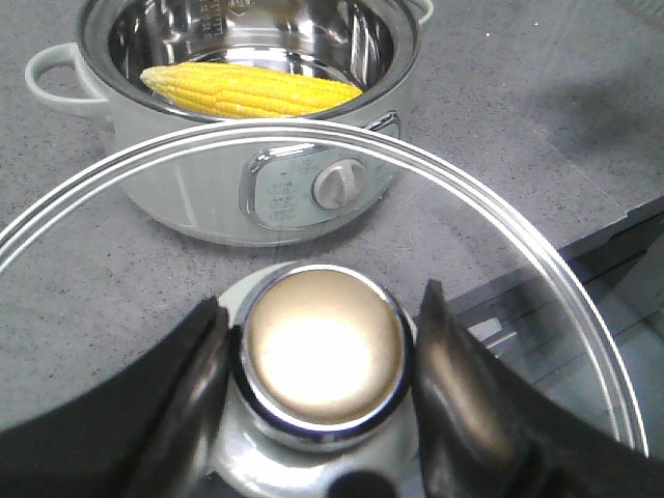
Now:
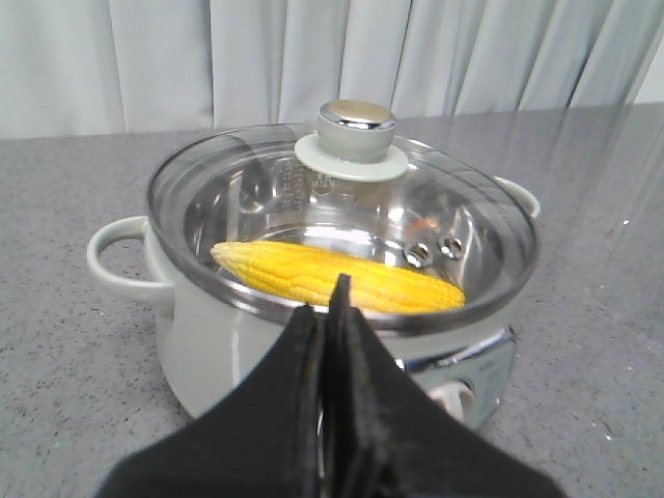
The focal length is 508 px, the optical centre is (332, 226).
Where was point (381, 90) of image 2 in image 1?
out of view
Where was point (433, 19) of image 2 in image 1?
out of view
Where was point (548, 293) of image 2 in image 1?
[456, 94]
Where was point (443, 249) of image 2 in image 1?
[348, 57]
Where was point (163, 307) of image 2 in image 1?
[103, 120]
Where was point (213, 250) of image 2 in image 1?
[142, 75]
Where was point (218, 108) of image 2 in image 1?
out of view
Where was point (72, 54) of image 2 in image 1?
out of view
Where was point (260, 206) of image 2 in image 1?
[178, 35]
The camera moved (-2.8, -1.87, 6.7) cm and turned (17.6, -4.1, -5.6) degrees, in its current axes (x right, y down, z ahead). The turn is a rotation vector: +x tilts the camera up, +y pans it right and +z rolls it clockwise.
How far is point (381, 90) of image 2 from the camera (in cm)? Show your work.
Match in image 1: out of view, so can't triangulate
Depth by eye: about 81.4 cm
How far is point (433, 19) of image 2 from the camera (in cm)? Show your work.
Match in image 1: out of view, so can't triangulate
Depth by eye: about 77.2 cm
